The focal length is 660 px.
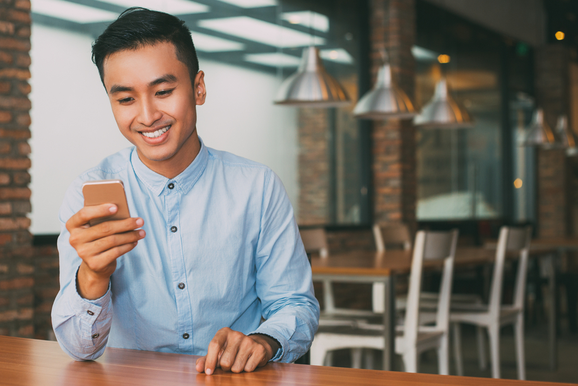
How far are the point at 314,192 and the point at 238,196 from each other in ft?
13.2

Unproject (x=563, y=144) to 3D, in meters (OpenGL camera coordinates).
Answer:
(2.84, 0.50, -6.88)

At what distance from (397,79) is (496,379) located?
507cm

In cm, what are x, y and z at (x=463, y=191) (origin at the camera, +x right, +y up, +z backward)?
(200, 2, -763)

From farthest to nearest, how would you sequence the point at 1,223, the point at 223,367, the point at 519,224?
the point at 519,224 > the point at 1,223 > the point at 223,367

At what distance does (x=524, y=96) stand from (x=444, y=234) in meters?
6.59

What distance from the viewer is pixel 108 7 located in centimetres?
375

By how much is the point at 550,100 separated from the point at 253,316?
884 cm

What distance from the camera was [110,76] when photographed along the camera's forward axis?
127cm

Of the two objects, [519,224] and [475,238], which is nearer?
[475,238]

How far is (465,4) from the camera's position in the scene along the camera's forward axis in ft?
23.9

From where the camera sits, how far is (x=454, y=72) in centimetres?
746

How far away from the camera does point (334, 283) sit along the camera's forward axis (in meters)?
5.40

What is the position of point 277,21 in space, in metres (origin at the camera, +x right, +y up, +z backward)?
(-0.09, 1.34, -5.17)

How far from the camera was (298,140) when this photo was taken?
5.32m

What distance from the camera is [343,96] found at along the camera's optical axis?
12.2 feet

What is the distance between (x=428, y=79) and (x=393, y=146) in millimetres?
1352

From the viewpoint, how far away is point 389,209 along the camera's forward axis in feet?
19.3

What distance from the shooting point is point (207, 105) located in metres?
4.45

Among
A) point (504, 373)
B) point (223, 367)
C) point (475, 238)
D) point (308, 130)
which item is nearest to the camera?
point (223, 367)

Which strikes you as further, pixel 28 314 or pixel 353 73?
pixel 353 73

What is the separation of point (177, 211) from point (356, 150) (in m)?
4.65

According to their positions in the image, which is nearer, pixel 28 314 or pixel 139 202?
pixel 139 202
